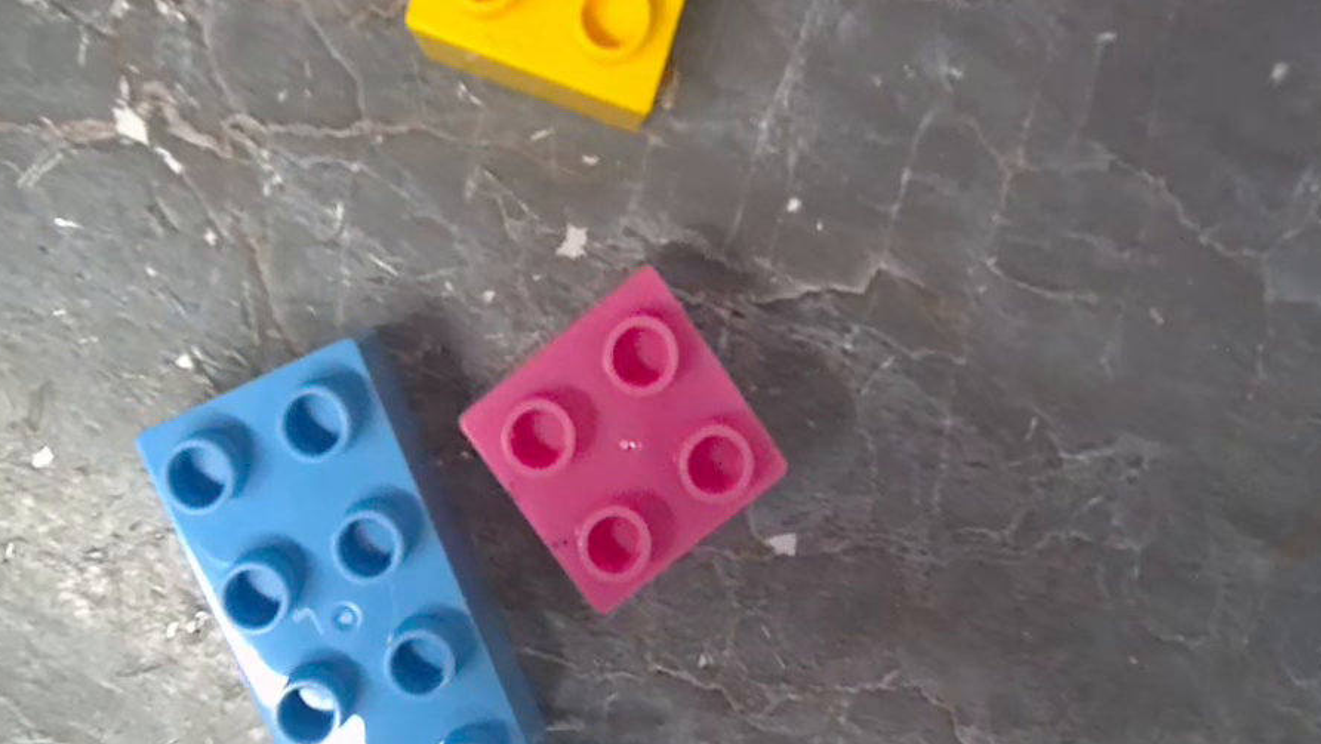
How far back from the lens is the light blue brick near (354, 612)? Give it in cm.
13.2 centimeters

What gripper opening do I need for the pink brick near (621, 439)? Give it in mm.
31 millimeters

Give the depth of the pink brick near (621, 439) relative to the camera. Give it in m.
0.130 meters

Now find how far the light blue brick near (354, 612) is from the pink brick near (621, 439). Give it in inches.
1.6 inches

